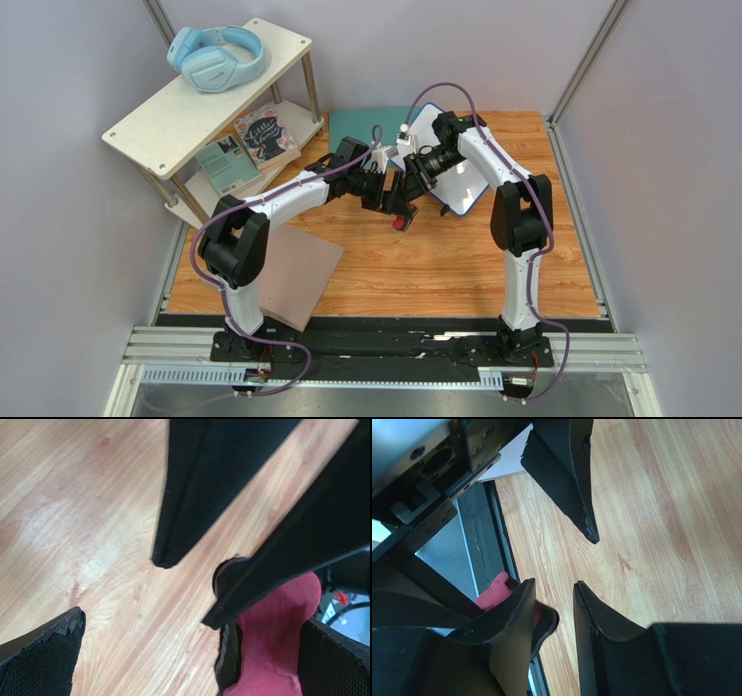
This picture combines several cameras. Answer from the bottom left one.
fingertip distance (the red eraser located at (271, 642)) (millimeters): 37
